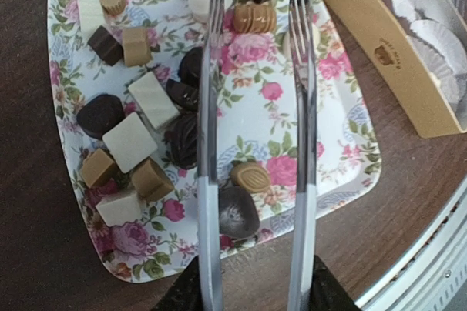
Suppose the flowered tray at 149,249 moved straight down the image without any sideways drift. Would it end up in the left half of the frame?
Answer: yes
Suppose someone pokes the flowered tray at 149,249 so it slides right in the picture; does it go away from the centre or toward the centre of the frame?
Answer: toward the centre
